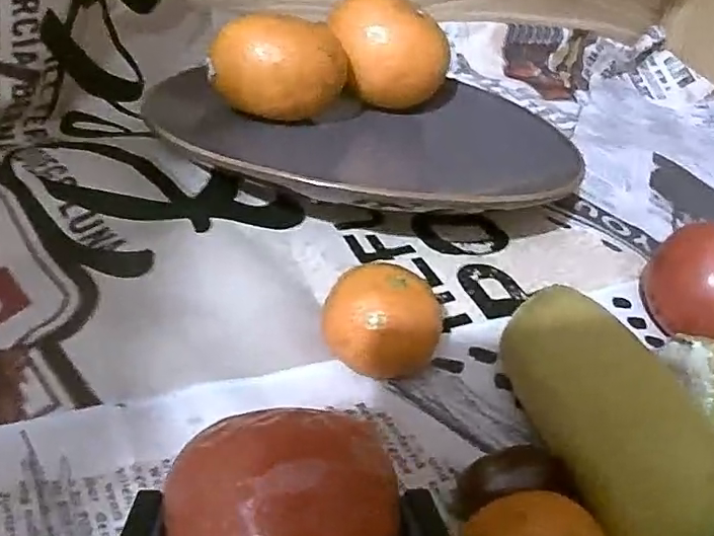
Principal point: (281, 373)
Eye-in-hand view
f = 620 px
where is the lone mandarin relative to the camera? answer as x, y, z in cm, using x right, y down, z forward.
Answer: 2.5, -0.8, 16.5
